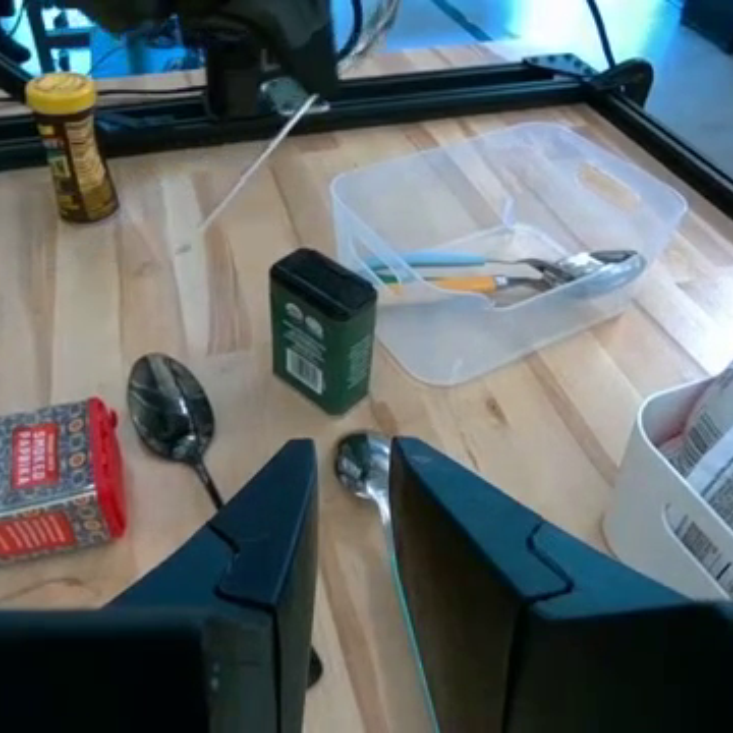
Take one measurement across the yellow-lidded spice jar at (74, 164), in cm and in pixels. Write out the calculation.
True size ≈ 10.8 cm
Opposite edges: (56, 74), (85, 219)
Apparent size = √((85 - 56)² + (219 - 74)²) = 148 px
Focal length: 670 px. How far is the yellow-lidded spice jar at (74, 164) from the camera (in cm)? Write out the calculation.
Distance from the camera = focal length · true size / apparent size = 670 · 10.8 / 148 = 48.9 cm
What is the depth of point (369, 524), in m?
0.342
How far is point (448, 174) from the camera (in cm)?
58.9
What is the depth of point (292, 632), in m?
0.072
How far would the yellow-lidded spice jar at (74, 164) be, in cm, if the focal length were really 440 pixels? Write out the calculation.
Distance from the camera = focal length · true size / apparent size = 440 · 10.8 / 148 = 32.1 cm
